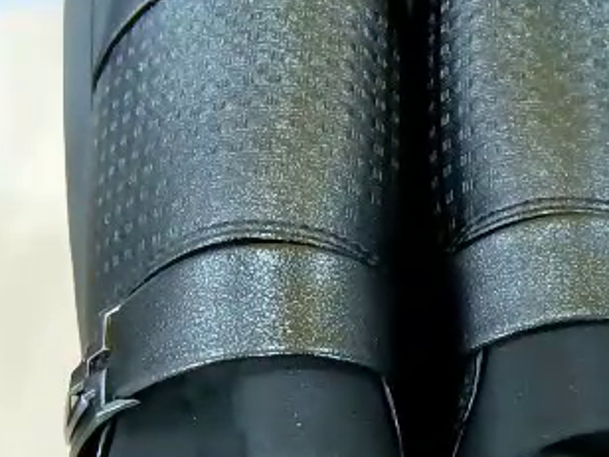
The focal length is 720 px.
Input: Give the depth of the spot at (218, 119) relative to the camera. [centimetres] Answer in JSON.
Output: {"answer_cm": 12.1}
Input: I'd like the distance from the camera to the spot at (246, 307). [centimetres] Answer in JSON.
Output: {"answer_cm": 10.6}
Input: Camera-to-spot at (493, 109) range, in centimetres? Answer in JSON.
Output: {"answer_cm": 11.3}
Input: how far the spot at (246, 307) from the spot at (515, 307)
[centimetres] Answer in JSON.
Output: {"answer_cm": 4.0}
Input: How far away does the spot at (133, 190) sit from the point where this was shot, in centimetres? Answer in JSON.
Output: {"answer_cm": 12.4}
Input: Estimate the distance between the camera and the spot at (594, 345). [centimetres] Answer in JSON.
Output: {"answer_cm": 9.5}
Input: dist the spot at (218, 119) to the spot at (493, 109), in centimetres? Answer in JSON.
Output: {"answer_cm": 4.6}
